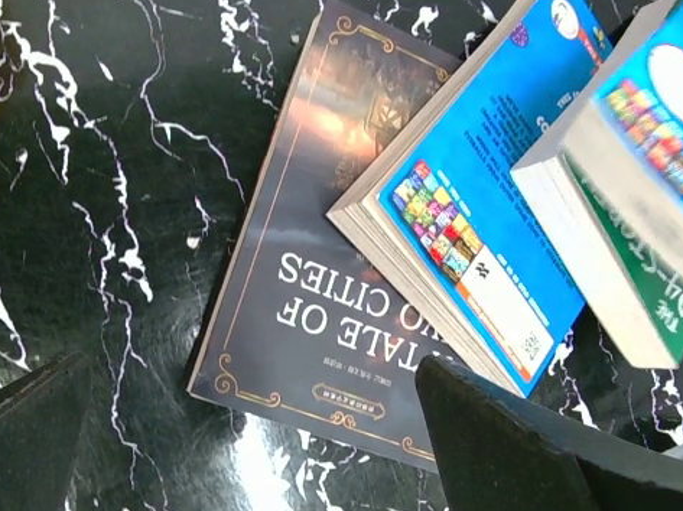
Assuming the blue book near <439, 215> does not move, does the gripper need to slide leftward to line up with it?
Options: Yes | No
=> No
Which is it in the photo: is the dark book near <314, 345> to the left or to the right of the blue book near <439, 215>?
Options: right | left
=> left
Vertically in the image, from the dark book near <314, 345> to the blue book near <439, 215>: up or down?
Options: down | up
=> up
